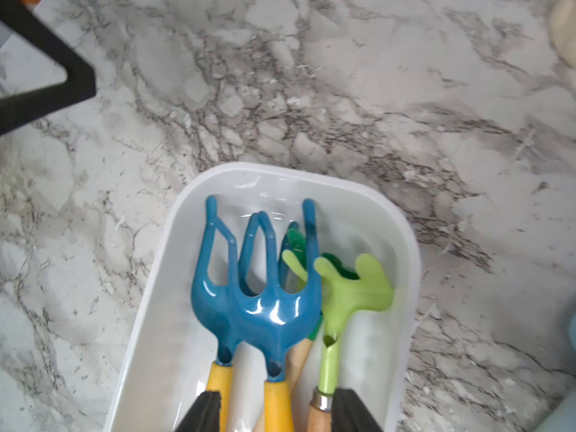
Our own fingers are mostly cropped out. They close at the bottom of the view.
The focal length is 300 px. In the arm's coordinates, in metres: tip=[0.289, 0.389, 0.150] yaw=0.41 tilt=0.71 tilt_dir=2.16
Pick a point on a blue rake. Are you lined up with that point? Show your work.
Blue rake: pixel (270, 308)
Going straight down, the gripper lands at: (295, 360)
Error right in the picture ≈ -0.015 m
Error up in the picture ≈ 0.033 m
Picture right, in the arm's axes = (cos(yaw), sin(yaw)) = (cos(0.41), sin(0.41)) = (0.917, 0.399)
Picture up, in the arm's axes = (-sin(yaw), cos(yaw)) = (-0.399, 0.917)
Move = error right × picture right + error up × picture up = -0.015 × (0.917, 0.399) + 0.033 × (-0.399, 0.917) = (-0.027, 0.024) m
Goal = tip + move = (0.289, 0.389) + (-0.027, 0.024) = (0.262, 0.413) m
Distance to move = √((-0.027)² + 0.024²) = 0.036 m
Lined up (within 0.02 m)? 0.036 ≥ 0.02, so no
